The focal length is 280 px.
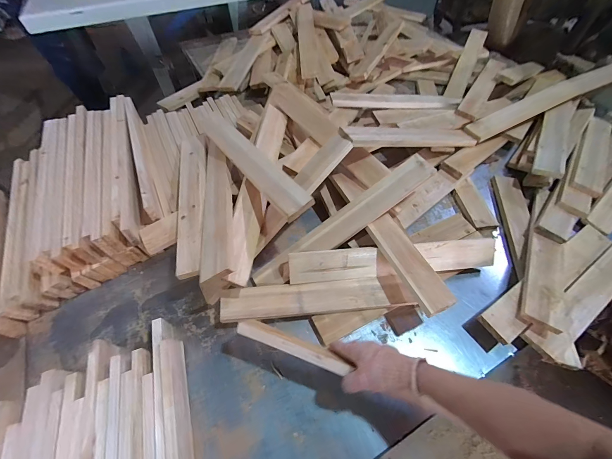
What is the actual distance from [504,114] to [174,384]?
1.21 meters

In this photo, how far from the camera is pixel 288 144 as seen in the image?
34.51 inches

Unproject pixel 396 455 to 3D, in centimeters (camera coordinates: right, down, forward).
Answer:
(35.8, 89.1, 110.3)

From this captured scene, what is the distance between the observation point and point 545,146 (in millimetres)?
871

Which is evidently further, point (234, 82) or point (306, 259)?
point (234, 82)

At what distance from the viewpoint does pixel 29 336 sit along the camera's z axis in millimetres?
632

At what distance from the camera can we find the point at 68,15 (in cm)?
110.7

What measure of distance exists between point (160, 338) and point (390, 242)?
52.3 centimetres

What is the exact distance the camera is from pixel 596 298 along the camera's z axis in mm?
663

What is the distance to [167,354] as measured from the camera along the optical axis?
1.731 ft

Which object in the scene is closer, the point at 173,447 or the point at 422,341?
the point at 173,447

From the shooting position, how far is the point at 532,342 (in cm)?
58.6

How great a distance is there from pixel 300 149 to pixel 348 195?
194 millimetres

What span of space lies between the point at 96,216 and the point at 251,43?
1064mm

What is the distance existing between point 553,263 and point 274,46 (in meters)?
1.33

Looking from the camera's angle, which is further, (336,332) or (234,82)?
(234,82)

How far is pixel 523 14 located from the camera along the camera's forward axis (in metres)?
1.58

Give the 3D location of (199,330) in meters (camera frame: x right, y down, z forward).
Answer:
(-0.237, 0.227, 0.632)

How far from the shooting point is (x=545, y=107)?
1.00 m

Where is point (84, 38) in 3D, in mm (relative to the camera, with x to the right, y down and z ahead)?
(-1438, -1241, 1837)

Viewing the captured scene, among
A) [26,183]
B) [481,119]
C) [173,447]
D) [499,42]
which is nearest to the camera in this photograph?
[173,447]

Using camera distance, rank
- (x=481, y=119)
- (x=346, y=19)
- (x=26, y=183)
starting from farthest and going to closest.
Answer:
1. (x=346, y=19)
2. (x=481, y=119)
3. (x=26, y=183)

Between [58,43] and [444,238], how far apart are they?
2357 mm
